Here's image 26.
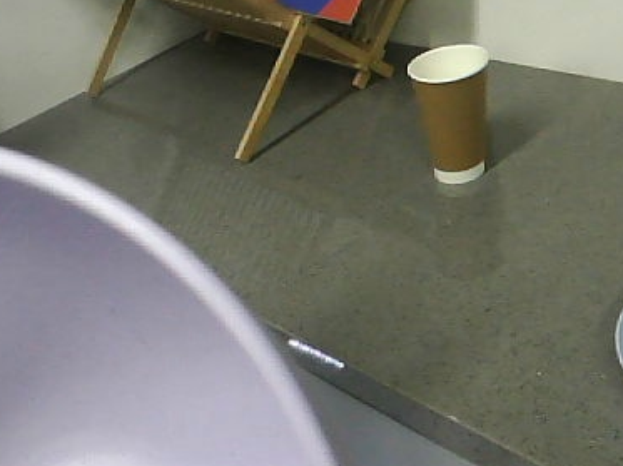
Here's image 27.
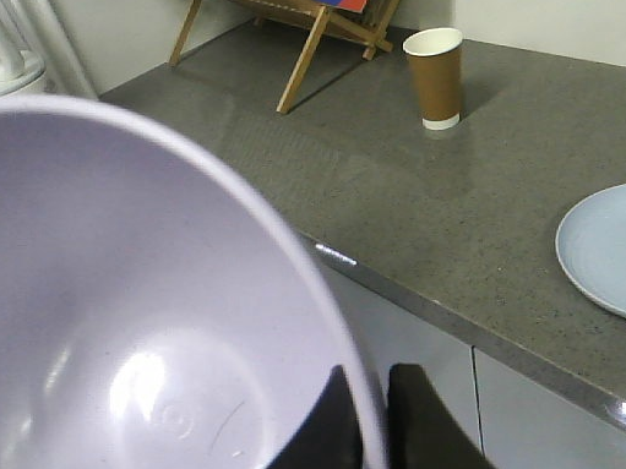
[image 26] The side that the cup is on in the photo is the right.
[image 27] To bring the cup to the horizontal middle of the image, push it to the left.
